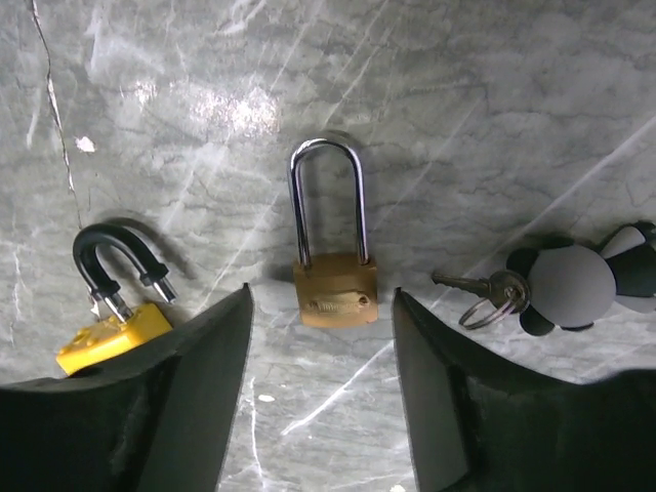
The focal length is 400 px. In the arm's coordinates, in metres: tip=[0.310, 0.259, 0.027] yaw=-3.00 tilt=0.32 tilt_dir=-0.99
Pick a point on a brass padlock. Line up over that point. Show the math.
Brass padlock: pixel (334, 292)
Going straight down, the gripper lands at: (321, 293)
Gap right in the image ~ 0.005 m
Gap up in the image ~ 0.002 m
Image right, in the arm's axes = (cos(yaw), sin(yaw)) = (cos(-3.00), sin(-3.00)) = (-0.990, -0.141)
Image up, in the arm's axes = (-sin(yaw), cos(yaw)) = (0.141, -0.990)
Move = gap right * image right + gap up * image up = 0.005 * (-0.990, -0.141) + 0.002 * (0.141, -0.990) = (-0.005, -0.003) m
Goal = tip + move = (0.310, 0.259) + (-0.005, -0.003) = (0.305, 0.256) m
Length of the move = sqrt((-0.005)**2 + (-0.003)**2) = 0.006 m
Lined up to begin with (within 0.02 m)? 0.006 < 0.02, so yes
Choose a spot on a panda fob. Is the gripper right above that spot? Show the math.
Panda fob: pixel (574, 287)
Going straight down, the gripper lands at: (321, 293)
Gap right in the image ~ 0.082 m
Gap up in the image ~ 0.017 m
Image right, in the arm's axes = (cos(yaw), sin(yaw)) = (cos(-3.00), sin(-3.00)) = (-0.990, -0.141)
Image up, in the arm's axes = (-sin(yaw), cos(yaw)) = (0.141, -0.990)
Move = gap right * image right + gap up * image up = 0.082 * (-0.990, -0.141) + 0.017 * (0.141, -0.990) = (-0.079, -0.028) m
Goal = tip + move = (0.310, 0.259) + (-0.079, -0.028) = (0.231, 0.231) m
Length of the move = sqrt((-0.079)**2 + (-0.028)**2) = 0.084 m
Lined up (within 0.02 m)? 0.084 >= 0.02, so no
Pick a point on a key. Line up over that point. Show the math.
Key: pixel (463, 282)
Going straight down, the gripper lands at: (321, 293)
Gap right in the image ~ 0.051 m
Gap up in the image ~ 0.007 m
Image right, in the arm's axes = (cos(yaw), sin(yaw)) = (cos(-3.00), sin(-3.00)) = (-0.990, -0.141)
Image up, in the arm's axes = (-sin(yaw), cos(yaw)) = (0.141, -0.990)
Move = gap right * image right + gap up * image up = 0.051 * (-0.990, -0.141) + 0.007 * (0.141, -0.990) = (-0.050, -0.014) m
Goal = tip + move = (0.310, 0.259) + (-0.050, -0.014) = (0.260, 0.245) m
Length of the move = sqrt((-0.050)**2 + (-0.014)**2) = 0.052 m
Lined up to begin with (within 0.02 m)? 0.052 >= 0.02, so no
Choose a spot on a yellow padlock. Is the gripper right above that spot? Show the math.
Yellow padlock: pixel (108, 336)
Going straight down, the gripper lands at: (321, 293)
Gap right in the image ~ -0.086 m
Gap up in the image ~ -0.023 m
Image right, in the arm's axes = (cos(yaw), sin(yaw)) = (cos(-3.00), sin(-3.00)) = (-0.990, -0.141)
Image up, in the arm's axes = (-sin(yaw), cos(yaw)) = (0.141, -0.990)
Move = gap right * image right + gap up * image up = -0.086 * (-0.990, -0.141) + (-0.023) * (0.141, -0.990) = (0.082, 0.035) m
Goal = tip + move = (0.310, 0.259) + (0.082, 0.035) = (0.392, 0.294) m
Length of the move = sqrt(0.082**2 + 0.035**2) = 0.089 m
Lined up (within 0.02 m)? 0.089 >= 0.02, so no
